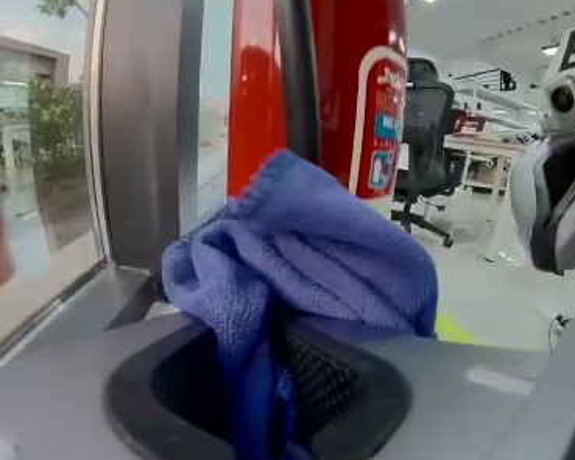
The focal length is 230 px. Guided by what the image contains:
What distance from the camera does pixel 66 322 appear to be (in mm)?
186

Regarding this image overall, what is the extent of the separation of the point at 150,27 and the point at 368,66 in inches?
9.97

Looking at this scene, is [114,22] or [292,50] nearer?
[292,50]

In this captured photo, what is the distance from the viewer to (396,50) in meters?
0.10

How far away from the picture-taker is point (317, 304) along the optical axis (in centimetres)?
10.1

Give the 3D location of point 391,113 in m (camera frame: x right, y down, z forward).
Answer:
(0.060, -0.062, 0.117)

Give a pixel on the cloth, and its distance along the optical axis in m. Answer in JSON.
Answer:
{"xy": [296, 250], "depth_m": 0.100}

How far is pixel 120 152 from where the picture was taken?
0.774 feet

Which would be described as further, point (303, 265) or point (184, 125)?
point (184, 125)

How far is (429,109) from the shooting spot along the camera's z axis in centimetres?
129.8

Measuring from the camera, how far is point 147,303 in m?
0.29

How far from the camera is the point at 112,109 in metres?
0.21

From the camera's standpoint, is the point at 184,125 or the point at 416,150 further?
the point at 416,150

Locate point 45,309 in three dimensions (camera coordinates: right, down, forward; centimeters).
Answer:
(-26.7, 10.6, 18.4)

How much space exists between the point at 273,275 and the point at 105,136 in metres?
0.29

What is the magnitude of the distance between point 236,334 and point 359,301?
52 mm

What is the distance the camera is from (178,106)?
0.731 ft

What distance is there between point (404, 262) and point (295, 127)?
7.6 centimetres
